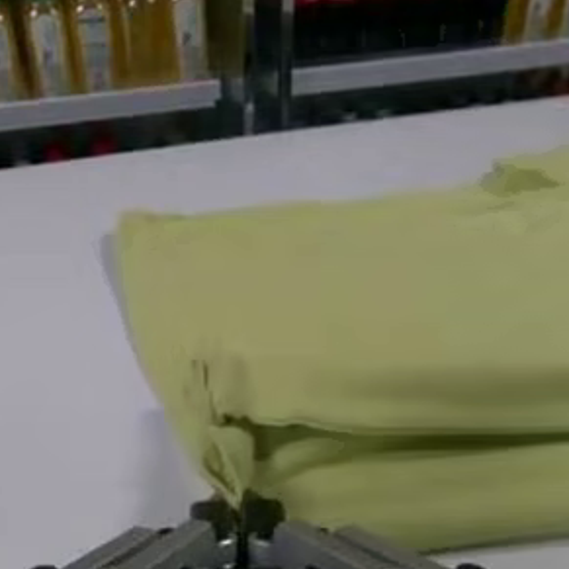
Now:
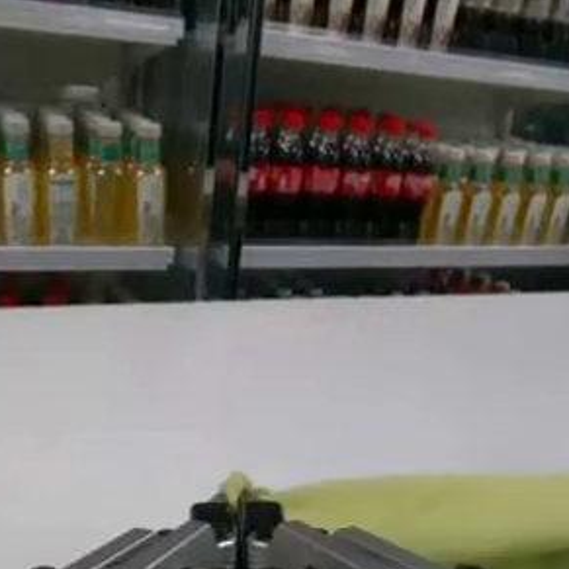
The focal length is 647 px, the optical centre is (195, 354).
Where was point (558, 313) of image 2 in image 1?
out of view
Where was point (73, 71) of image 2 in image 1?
out of view
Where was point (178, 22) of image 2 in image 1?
out of view
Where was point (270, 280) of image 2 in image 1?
[329, 105]
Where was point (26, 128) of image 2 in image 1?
out of view
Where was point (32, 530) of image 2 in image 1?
[29, 395]
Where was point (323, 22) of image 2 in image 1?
out of view
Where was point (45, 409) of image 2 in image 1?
[54, 273]
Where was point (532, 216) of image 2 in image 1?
out of view
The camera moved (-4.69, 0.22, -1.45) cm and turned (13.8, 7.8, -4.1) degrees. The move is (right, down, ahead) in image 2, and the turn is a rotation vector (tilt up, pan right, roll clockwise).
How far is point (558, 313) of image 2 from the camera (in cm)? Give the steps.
Same point in image 1: out of view, so can't triangulate
Depth ~ 69.1 cm
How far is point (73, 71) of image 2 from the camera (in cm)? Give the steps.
Same point in image 1: out of view, so can't triangulate
Depth ~ 124.1 cm
